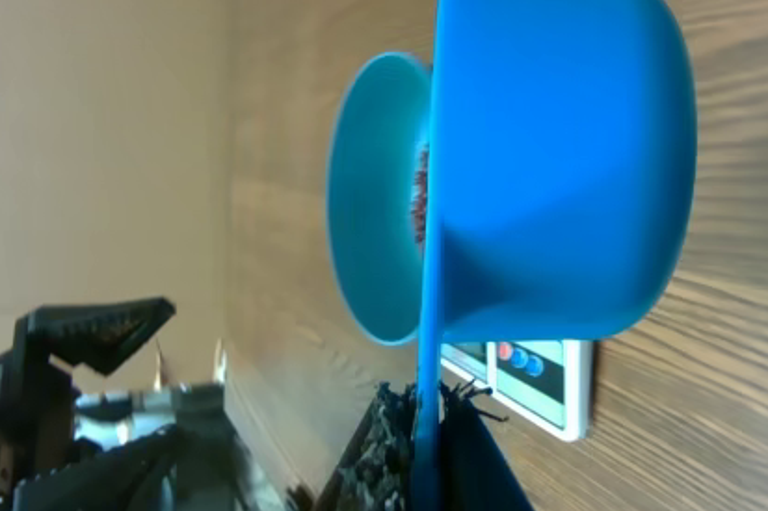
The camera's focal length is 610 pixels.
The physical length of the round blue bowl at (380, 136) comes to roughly 0.170 m.
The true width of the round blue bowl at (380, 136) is 0.060 m.
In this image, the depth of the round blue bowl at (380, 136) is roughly 0.418 m.
